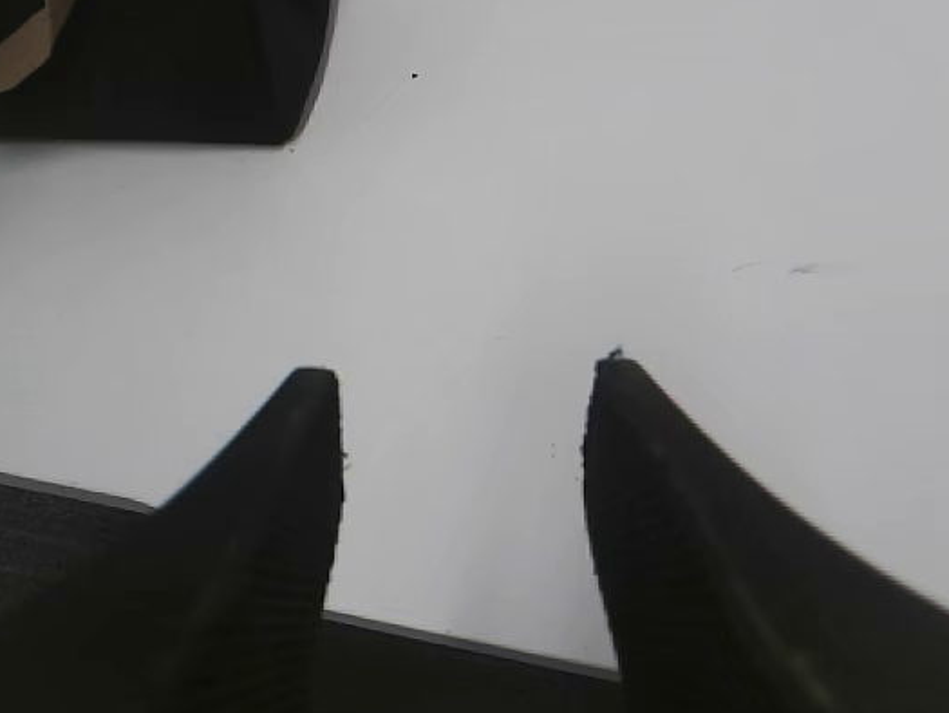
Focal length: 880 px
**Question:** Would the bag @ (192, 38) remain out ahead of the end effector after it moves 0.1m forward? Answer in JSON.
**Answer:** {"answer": true}

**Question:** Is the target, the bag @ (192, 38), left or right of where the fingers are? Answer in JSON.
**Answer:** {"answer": "left"}

